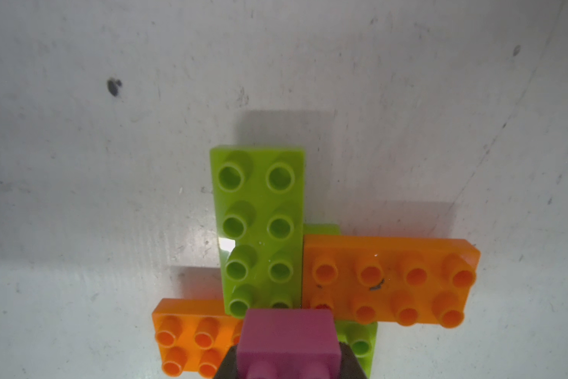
Question: Splitting the image down the middle and listing items per half, on which half's list, right or left, does the orange brick near <389, 279> not appear?
Answer: Left.

Question: From the camera's angle, does the orange brick near <389, 279> head right if it's pushed at the pink square brick near <287, 343>?
Answer: No.

Question: In a y-up frame laid over the photo, is the y component of the offset vector from the lime green brick near <260, 228> toward the pink square brick near <287, 343> negative or positive?
Answer: Negative.

